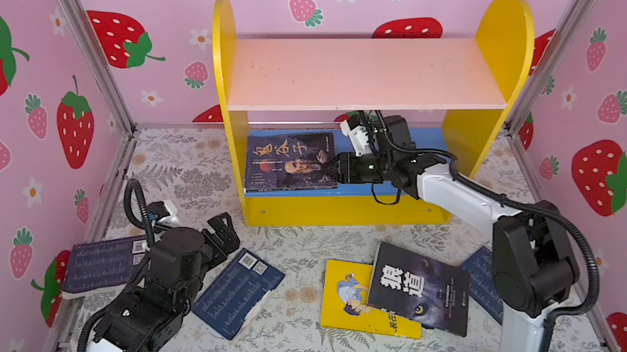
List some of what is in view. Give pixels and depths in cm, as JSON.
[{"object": "navy blue book", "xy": [247, 280], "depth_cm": 91.9}]
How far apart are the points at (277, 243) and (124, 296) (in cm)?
48.8
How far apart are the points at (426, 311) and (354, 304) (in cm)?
15.1
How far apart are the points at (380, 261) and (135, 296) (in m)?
0.540
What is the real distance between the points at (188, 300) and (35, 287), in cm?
48.3
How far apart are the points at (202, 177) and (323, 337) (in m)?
0.532
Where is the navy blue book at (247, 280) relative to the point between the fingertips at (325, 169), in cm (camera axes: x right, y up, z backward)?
-17.7, -25.2, 0.9
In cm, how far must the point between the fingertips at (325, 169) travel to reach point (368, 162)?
13.4
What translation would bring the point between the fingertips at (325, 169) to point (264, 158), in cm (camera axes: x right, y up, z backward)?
-14.0, 2.7, -1.8
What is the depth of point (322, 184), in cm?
90.2
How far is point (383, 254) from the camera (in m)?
0.913
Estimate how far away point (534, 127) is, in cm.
119.2
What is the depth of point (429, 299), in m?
0.863
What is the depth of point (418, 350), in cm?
83.0
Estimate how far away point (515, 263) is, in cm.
51.5
